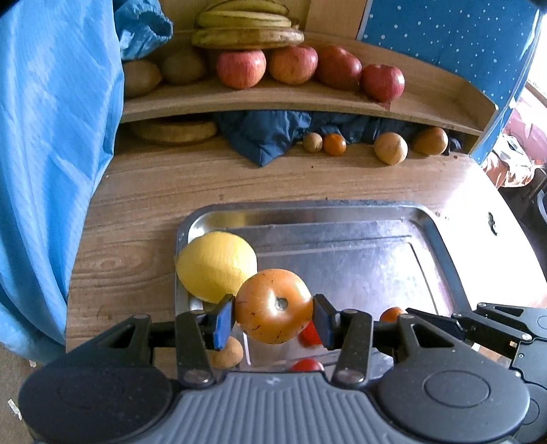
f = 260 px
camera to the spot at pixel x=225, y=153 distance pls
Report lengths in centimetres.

32.4 centimetres

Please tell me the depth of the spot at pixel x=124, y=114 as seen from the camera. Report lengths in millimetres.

254 millimetres

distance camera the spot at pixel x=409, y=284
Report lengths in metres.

0.245 metres

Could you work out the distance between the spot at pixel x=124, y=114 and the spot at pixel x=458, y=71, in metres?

0.626 metres

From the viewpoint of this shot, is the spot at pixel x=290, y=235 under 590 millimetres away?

yes

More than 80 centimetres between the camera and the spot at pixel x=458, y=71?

no

